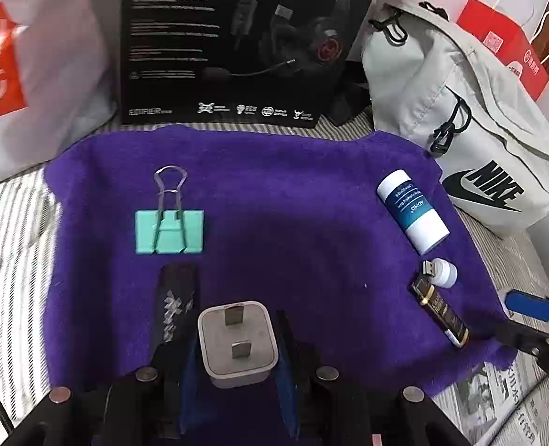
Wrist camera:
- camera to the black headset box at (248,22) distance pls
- Approximately 0.194 m.
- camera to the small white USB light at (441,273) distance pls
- Approximately 0.215 m.
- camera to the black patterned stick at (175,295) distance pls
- Approximately 0.147 m.
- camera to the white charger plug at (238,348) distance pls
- Approximately 0.087 m.
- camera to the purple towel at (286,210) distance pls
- Approximately 0.223 m.
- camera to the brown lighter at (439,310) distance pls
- Approximately 0.202 m.
